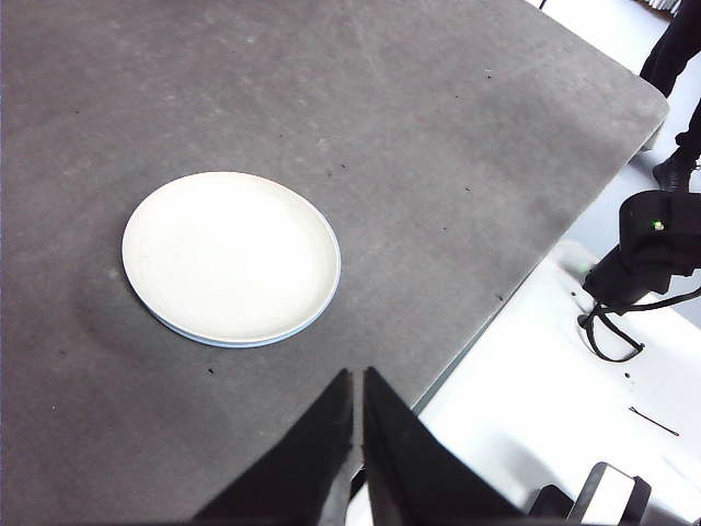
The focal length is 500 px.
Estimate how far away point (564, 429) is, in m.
0.50
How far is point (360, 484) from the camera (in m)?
0.43
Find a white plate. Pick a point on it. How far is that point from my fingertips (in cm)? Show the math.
Where the fingertips would meet: at (362, 383), depth ≈ 12.3 cm
White plate: at (228, 255), depth ≈ 51.4 cm
Ahead = object depth - fingertip depth = 51.4 - 12.3 = 39.1 cm
Right of the fingertips ≈ -13.6 cm
Down from the fingertips ≈ -3.8 cm
Total distance = √(ahead² + right² + down²) = √(39.1² + (-13.6)² + (-3.8)²) = 41.6 cm
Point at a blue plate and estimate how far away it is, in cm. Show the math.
Position in the image: (318, 309)
Edges: (122, 260), (340, 260)
Span in pixels = 340 - 122 = 218 px
Actual span ≈ 21.0 cm
Distance from the camera = focal length × actual span / span in pixels = 500 × 21.0 / 218 = 48.2 cm
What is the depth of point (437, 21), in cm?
86.1
